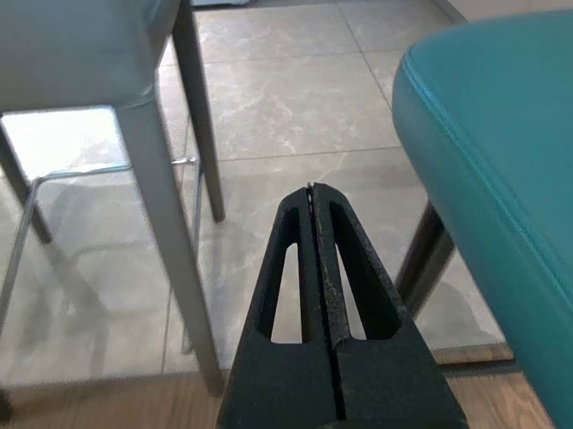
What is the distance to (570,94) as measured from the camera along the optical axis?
252 millimetres

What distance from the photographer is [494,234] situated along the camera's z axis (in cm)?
22.0

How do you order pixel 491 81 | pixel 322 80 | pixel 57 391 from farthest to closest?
1. pixel 322 80
2. pixel 57 391
3. pixel 491 81

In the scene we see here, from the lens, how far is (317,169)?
119.5cm

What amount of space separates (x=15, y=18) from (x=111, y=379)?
0.617 m

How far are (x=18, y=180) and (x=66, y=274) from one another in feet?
0.685

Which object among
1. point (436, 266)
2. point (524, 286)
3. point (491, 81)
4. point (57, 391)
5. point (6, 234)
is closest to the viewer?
point (524, 286)

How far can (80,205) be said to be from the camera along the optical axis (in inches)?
43.79

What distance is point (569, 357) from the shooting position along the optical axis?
0.574ft

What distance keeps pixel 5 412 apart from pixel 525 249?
813 millimetres

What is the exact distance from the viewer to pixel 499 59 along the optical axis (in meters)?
0.289

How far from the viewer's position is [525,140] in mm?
233

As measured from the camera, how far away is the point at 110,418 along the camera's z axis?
0.739 meters

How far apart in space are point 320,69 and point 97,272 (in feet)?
3.341

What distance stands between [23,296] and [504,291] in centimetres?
94.7

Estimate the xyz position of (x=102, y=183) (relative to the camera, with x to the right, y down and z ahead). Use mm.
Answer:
(-465, -79, 1177)

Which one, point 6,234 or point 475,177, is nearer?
point 475,177

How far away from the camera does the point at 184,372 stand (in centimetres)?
79.6

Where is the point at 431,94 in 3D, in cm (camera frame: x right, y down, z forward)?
(8.7, -7.2, 28.7)

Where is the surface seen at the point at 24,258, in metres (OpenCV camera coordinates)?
(-0.562, 0.094, 0.994)

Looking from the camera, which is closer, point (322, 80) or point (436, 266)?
point (436, 266)

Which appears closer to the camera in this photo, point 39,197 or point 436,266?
point 436,266

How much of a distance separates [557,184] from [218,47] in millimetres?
1689
